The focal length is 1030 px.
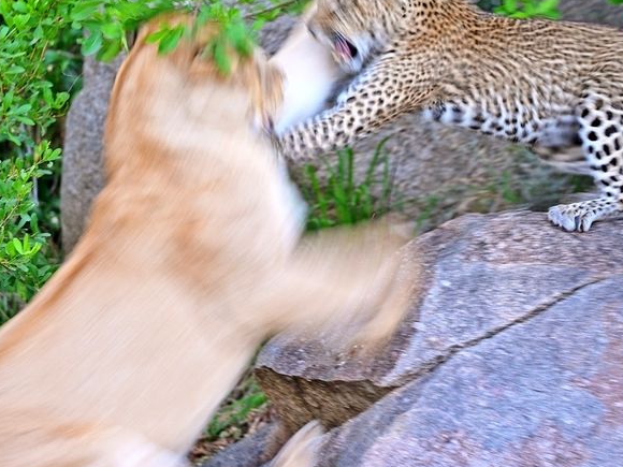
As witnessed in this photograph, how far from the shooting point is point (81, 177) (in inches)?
279

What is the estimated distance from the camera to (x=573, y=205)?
4.68 m

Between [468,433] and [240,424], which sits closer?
[468,433]

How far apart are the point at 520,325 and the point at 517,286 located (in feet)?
0.71

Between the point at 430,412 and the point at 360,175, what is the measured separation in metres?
2.84

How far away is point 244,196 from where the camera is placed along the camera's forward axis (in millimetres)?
3711

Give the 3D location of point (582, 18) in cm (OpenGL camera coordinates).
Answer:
(161, 127, -614)

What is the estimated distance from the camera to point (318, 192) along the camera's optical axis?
6301 mm

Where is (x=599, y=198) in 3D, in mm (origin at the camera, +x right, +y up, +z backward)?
(1345, 165, -4825)

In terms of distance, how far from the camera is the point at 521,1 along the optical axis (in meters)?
5.16

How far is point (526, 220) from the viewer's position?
4645 millimetres

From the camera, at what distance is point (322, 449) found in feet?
13.2

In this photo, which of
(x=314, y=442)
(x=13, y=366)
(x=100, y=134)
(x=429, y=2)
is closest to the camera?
(x=13, y=366)

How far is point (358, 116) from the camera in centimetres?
495

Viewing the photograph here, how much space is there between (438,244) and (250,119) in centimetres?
115

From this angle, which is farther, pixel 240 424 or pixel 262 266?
pixel 240 424

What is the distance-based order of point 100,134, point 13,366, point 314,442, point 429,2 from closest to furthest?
point 13,366 < point 314,442 < point 429,2 < point 100,134

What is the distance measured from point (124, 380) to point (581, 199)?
2.60 m

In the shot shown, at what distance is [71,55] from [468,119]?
11.1ft

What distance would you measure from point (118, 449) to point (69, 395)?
10.1 inches

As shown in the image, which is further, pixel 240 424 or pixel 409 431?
pixel 240 424

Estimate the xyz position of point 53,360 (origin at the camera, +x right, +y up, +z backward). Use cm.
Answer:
(-87, -43, -347)

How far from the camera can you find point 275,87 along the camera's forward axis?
412 cm
